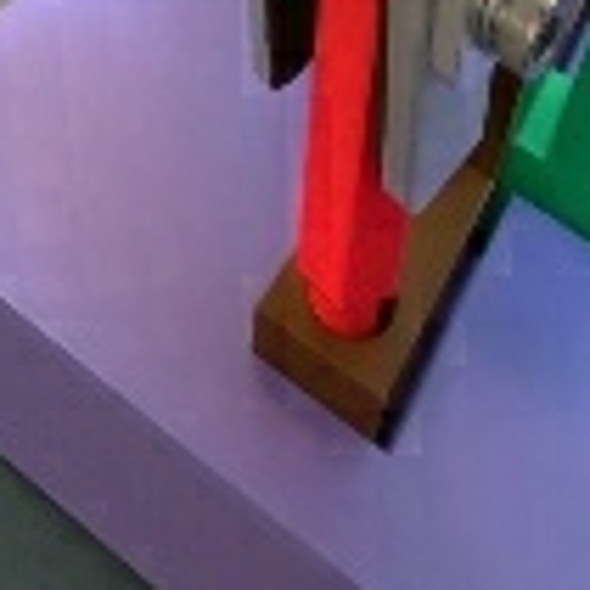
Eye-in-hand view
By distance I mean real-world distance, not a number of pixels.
<question>Distance, pixel column 59, row 70 to pixel column 570, row 514? Roughly is fine.</question>
<answer>145 millimetres</answer>
<question>distance camera pixel column 59, row 70
Roughly is fine.</question>
<answer>221 millimetres</answer>
<question>How far away does pixel column 42, row 457 sit from the point where this was shot? Roughly is fine.</question>
<answer>208 millimetres</answer>
<question>depth from camera for pixel column 570, row 514
Roughly is fine.</question>
<answer>177 millimetres</answer>
<question>Give me the range from the camera to pixel column 160, row 227. Roughly is fine.</question>
<answer>199 millimetres</answer>
<question>Estimate the distance from the camera to pixel column 469, row 171. Roughly is fine.</question>
<answer>209 millimetres</answer>
<question>How far is pixel column 42, row 457 located from pixel column 469, row 171? Roughly is fine.</question>
<answer>113 millimetres</answer>
